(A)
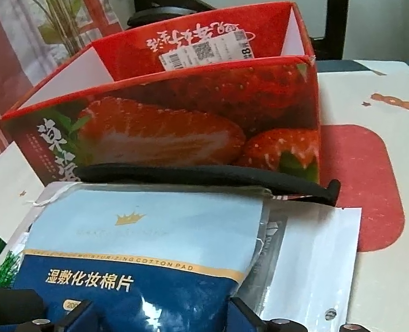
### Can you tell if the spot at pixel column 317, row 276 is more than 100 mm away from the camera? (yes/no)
Yes.

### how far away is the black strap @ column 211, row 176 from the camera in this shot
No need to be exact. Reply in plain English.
In this image, the depth of the black strap @ column 211, row 176 is roughly 229 mm.

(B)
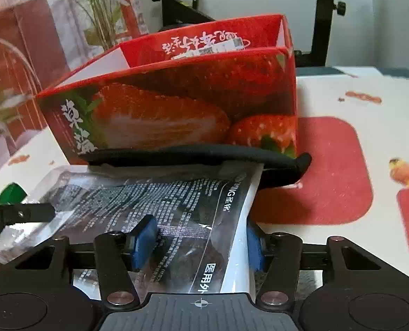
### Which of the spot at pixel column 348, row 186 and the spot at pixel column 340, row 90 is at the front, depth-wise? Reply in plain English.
Of the spot at pixel column 348, row 186 and the spot at pixel column 340, row 90, the camera is closer to the spot at pixel column 348, row 186.

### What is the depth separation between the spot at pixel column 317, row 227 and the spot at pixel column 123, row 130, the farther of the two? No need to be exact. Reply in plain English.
The depth of the spot at pixel column 123, row 130 minus the depth of the spot at pixel column 317, row 227 comes out to 75 mm.

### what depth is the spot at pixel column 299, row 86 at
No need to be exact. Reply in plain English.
Along the camera's viewing axis, the spot at pixel column 299, row 86 is 425 mm out.

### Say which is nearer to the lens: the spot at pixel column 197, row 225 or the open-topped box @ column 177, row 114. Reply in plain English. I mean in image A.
Between the spot at pixel column 197, row 225 and the open-topped box @ column 177, row 114, the lens is nearest to the spot at pixel column 197, row 225.

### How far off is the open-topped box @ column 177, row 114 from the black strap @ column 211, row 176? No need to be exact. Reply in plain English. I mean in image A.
The segment joining the black strap @ column 211, row 176 and the open-topped box @ column 177, row 114 has a length of 65 mm.

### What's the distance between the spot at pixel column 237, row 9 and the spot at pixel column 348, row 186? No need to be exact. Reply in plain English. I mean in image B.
The real-world distance between the spot at pixel column 237, row 9 and the spot at pixel column 348, row 186 is approximately 1129 mm.

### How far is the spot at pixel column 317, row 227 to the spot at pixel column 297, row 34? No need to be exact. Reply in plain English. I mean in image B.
Measured in 3D, the distance from the spot at pixel column 317, row 227 to the spot at pixel column 297, row 34 is 1117 mm.

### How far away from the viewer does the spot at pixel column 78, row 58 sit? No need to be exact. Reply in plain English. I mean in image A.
The estimated depth of the spot at pixel column 78, row 58 from the camera is 441 mm.

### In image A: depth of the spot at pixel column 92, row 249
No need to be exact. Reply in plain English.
The distance between the lens and the spot at pixel column 92, row 249 is 186 mm.

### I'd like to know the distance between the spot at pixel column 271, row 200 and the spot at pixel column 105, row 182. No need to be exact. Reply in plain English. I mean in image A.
The distance separating the spot at pixel column 271, row 200 and the spot at pixel column 105, row 182 is roughly 139 mm.

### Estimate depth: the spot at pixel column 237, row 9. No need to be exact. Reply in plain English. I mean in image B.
The spot at pixel column 237, row 9 appears at a camera distance of 1061 mm.

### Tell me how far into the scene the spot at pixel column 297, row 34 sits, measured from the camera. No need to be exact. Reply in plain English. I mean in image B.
The z-distance from the camera to the spot at pixel column 297, row 34 is 1038 mm.

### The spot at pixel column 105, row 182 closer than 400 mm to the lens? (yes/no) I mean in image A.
Yes.

